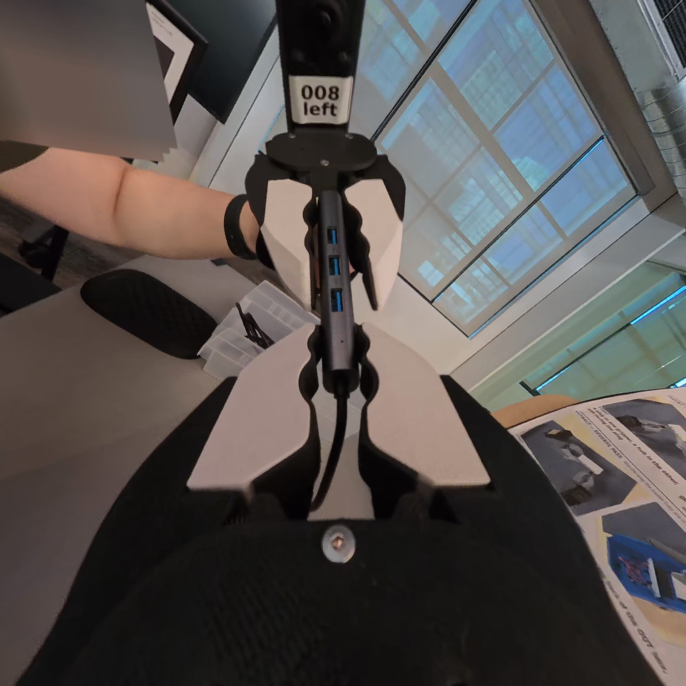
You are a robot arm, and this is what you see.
Input: The printed instruction sheet @ <612, 482> vs the spot at pixel <636, 58>: is the first one farther from the camera? Write 1 for yes and 0 for no.
Output: 0
Input: The spot at pixel <485, 484> vs the spot at pixel <599, 210>: is the first one farther from the camera? Write 1 for yes and 0 for no.
Output: 0
Input: The spot at pixel <644, 409> vs the spot at pixel <360, 88>: is the first one farther from the camera? Write 1 for yes and 0 for no.
Output: 0
Input: The spot at pixel <354, 42> vs the spot at pixel <147, 314>: is the first one farther from the camera? Write 1 for yes and 0 for no.
Output: 0
Input: Give the 3D distance separating the spot at pixel <636, 58> and the spot at pixel <485, 484>. Answer in mm.
Output: 2918 mm
Input: Estimate, in the real 3D scene, the distance from the spot at pixel <354, 42> to the printed instruction sheet @ <612, 482>. Answer in mm.
Output: 498 mm
